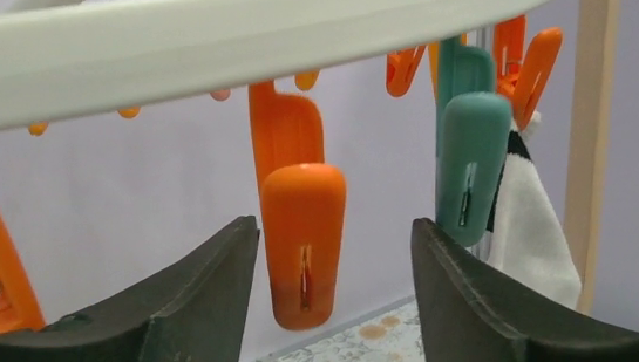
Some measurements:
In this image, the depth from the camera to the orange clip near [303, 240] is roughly 12.0cm.
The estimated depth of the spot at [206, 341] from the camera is 9.2cm.
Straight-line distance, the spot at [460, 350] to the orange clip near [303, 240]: 4.6cm.
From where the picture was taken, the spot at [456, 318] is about 8.9cm away.
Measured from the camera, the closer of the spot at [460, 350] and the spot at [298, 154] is the spot at [460, 350].
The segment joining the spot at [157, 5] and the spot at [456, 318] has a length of 7.3cm.
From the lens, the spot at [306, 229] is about 11.8cm away.
